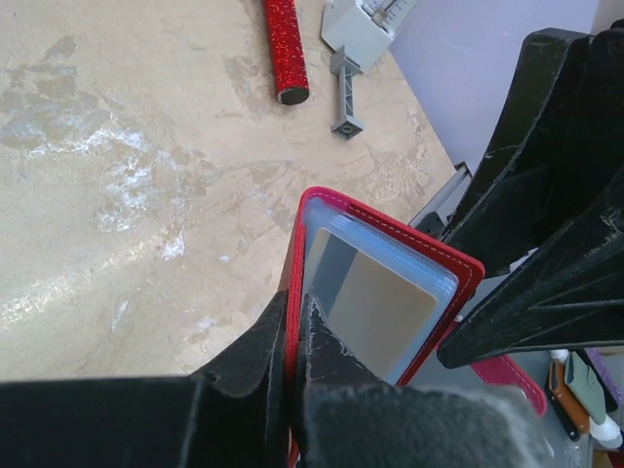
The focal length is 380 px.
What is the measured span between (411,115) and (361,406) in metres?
0.700

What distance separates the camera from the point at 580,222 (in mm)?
125

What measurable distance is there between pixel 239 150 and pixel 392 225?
0.945 ft

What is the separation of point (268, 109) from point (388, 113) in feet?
0.832

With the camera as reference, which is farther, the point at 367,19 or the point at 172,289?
the point at 367,19

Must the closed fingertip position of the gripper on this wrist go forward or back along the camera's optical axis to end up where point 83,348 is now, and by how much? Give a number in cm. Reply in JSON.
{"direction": "forward", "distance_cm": 11.2}

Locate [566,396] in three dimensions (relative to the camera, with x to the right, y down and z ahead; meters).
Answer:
(0.436, 0.279, 0.659)

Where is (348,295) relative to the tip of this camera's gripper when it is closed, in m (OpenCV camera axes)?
(0.020, -0.001, 0.001)

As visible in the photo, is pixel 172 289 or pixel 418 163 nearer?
pixel 172 289

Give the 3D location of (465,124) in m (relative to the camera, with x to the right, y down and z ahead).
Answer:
(0.271, -0.208, 0.696)

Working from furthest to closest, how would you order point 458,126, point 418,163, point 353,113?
point 458,126, point 418,163, point 353,113

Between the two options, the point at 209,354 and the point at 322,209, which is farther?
the point at 209,354

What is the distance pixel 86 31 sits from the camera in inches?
12.90

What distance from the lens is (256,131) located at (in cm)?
42.3

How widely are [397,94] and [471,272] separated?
1.925 feet

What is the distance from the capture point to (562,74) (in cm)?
13.5

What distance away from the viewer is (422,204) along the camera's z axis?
1.991 ft

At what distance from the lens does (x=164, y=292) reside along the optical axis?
30.7 cm

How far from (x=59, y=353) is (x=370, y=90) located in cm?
53.8

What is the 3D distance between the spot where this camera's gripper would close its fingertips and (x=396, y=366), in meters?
0.048

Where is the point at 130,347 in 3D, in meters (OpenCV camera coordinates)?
(-0.139, 0.082, 0.279)

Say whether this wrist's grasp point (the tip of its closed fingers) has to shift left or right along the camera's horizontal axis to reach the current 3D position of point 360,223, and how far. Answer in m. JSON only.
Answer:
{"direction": "right", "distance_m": 0.025}

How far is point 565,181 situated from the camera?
0.158 m

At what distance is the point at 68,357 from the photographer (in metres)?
0.253

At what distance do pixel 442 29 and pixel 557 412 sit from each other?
698mm

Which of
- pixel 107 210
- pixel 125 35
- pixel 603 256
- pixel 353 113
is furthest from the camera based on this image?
pixel 353 113

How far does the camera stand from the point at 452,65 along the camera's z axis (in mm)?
658
